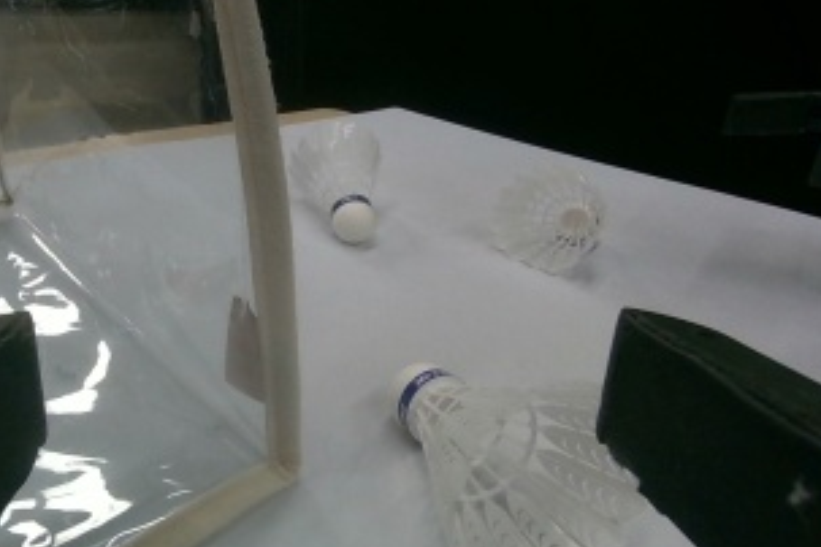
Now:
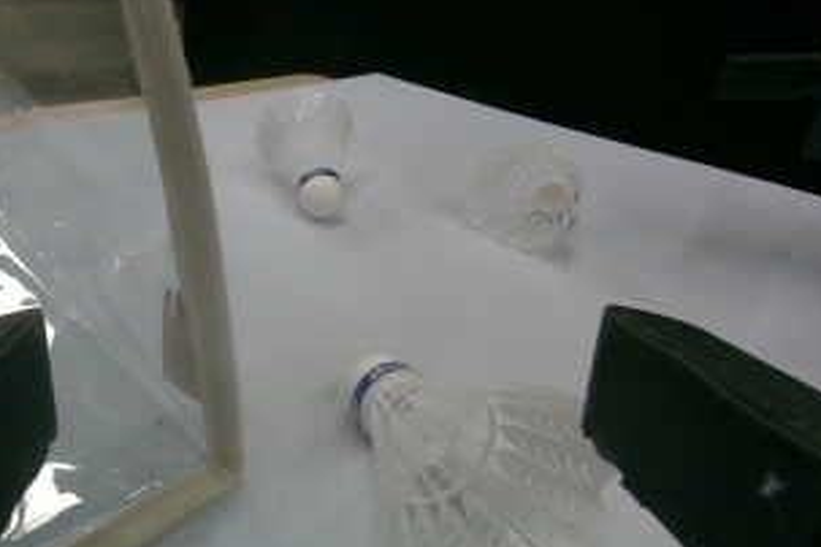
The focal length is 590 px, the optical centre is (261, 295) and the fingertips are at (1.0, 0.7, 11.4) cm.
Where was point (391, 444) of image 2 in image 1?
[442, 441]
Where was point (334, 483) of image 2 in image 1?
[385, 482]
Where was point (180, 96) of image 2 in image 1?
[266, 121]
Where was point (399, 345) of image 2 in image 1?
[437, 357]
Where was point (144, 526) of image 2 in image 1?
[214, 517]
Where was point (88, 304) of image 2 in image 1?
[145, 317]
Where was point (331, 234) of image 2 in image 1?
[364, 256]
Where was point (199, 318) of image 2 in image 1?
[269, 320]
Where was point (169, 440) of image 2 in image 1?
[226, 442]
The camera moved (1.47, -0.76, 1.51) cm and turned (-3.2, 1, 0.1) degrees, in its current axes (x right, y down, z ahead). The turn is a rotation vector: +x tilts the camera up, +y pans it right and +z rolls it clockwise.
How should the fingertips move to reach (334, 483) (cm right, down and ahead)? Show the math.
Same point in image 1: (385, 482)
Lens distortion: small
Corrected for the turn = (385, 482) rotated by (3.2, -1, -0.1) degrees = (373, 446)
Shift in x = 373 − 334 = 39 px
Pixels from centre = 373 − 261 = 112 px
Depth = (focal length × move right − pixels from centre × move ahead) / shift = (590 × 1.47 − 112 × 1.51) / 39 = (867.3 − 169.12) / 39 = 698.18 / 39 = 17.9 cm
Right of the camera = (x − centre x) × depth / focal length = (334 − 261) × 17.9 / 590 = 2.2 cm
Down from the camera = (y − centre y) × depth / focal length = (483 − 295) × 17.9 / 590 = 5.7 cm
From the fingertips = (right, down, depth) − fingertips = (2.2, 5.7, 17.9) − (1.0, 0.7, 11.4) = (1.2, 5.0, 6.5) cm
Between the fingers? no
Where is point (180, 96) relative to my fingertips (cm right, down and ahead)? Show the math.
Same point in image 1: (266, 121)
Lens distortion: small
Corrected for the turn = (266, 121) rotated by (3.2, -1, -0.1) degrees = (255, 85)
Shift in x = 255 − 180 = 75 px
Pixels from centre = 255 − 261 = -6 px
Depth = (focal length × move right − pixels from centre × move ahead) / shift = (590 × 1.47 − (-6) × 1.51) / 75 = (867.3 − (-9.06)) / 75 = 876.36 / 75 = 11.7 cm
Right of the camera = (x − centre x) × depth / focal length = (180 − 261) × 11.7 / 590 = -1.6 cm
Down from the camera = (y − centre y) × depth / focal length = (96 − 295) × 11.7 / 590 = -3.9 cm
From the fingertips = (right, down, depth) − fingertips = (-1.6, -3.9, 11.7) − (1.0, 0.7, 11.4) = (-2.6, -4.6, 0.3) cm
Between the fingers? no
